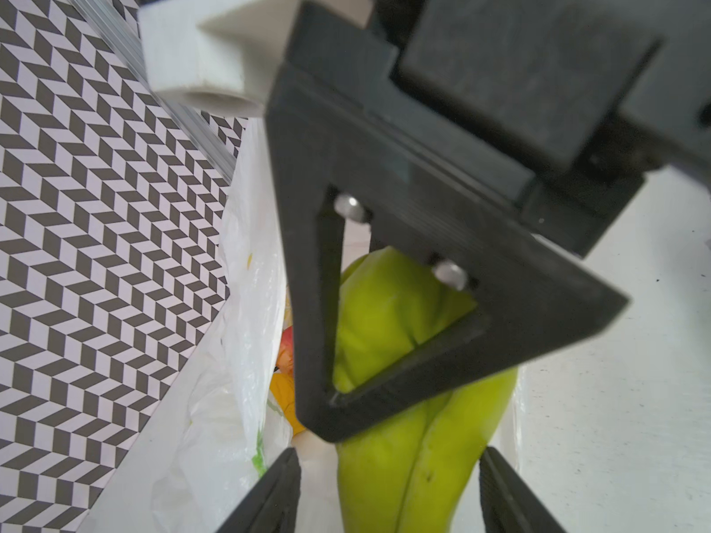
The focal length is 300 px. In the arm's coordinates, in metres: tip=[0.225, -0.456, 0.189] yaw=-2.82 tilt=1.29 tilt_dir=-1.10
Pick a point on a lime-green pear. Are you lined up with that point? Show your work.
Lime-green pear: pixel (428, 466)
Where the gripper would land if it went straight down: (377, 461)
Offset right in the picture ≈ 0.020 m
Offset up in the picture ≈ -0.007 m
Picture right, in the arm's axes = (cos(yaw), sin(yaw)) = (cos(-2.82), sin(-2.82)) = (-0.949, -0.316)
Picture up, in the arm's axes = (-sin(yaw), cos(yaw)) = (0.316, -0.949)
Move = offset right * picture right + offset up * picture up = 0.020 * (-0.949, -0.316) + (-0.007) * (0.316, -0.949) = (-0.021, 0.000) m
Goal = tip + move = (0.225, -0.456) + (-0.021, 0.000) = (0.204, -0.456) m
Distance to move = sqrt((-0.021)^2 + 0.000^2) = 0.021 m
Lined up (within 0.02 m)? 0.021 >= 0.02, so no
